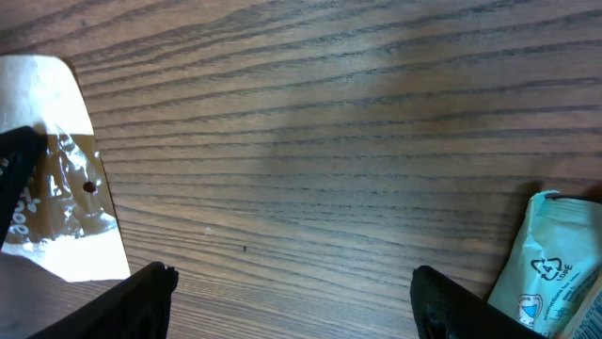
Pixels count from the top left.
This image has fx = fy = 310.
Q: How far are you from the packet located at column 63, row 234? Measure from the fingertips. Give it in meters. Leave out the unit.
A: 0.22
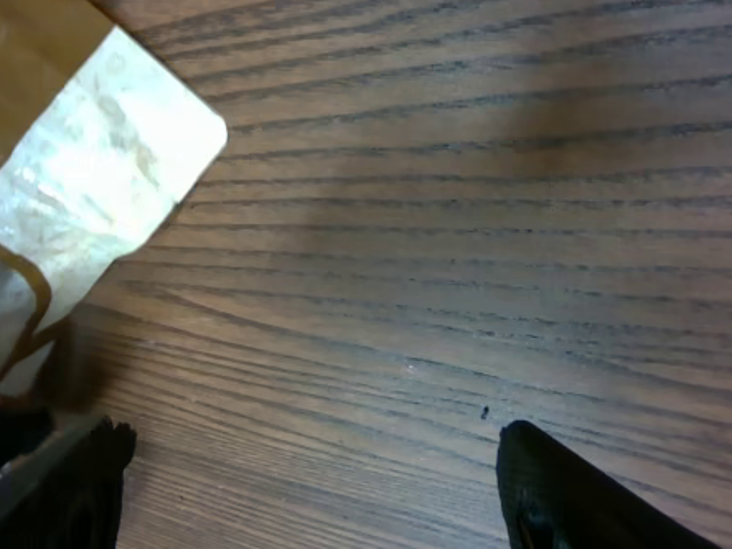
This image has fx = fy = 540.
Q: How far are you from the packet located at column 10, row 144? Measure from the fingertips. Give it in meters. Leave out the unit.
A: 0.14
